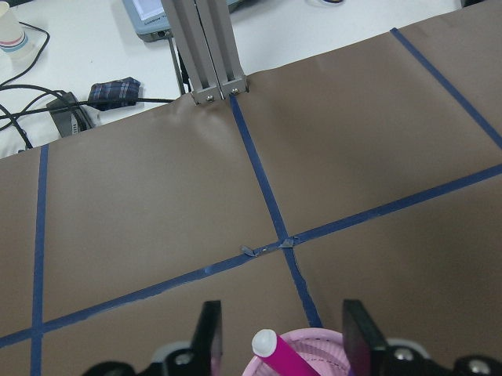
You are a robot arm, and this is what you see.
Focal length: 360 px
planar fingertip move to the purple pen: Left 3 mm; down 30 mm
the purple pen depth estimate: 192 mm
